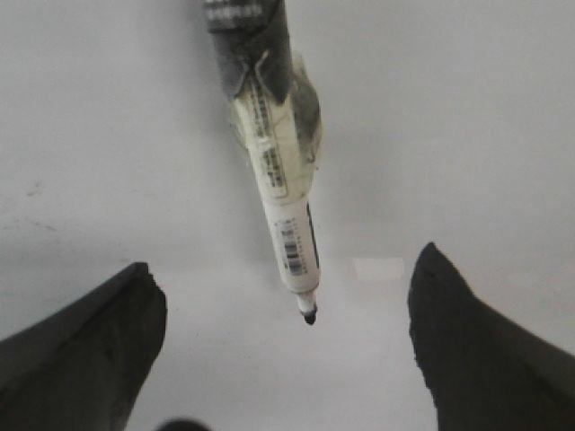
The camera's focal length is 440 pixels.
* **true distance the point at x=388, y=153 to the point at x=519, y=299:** 10.3 centimeters
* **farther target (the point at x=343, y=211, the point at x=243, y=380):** The point at x=243, y=380
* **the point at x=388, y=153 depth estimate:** 16.2 centimeters
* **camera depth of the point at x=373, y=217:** 17.5 centimeters
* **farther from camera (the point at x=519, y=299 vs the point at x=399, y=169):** The point at x=519, y=299
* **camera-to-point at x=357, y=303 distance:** 19.6 centimeters
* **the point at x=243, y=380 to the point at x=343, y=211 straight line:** 10.2 centimeters
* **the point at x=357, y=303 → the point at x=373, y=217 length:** 4.5 centimeters
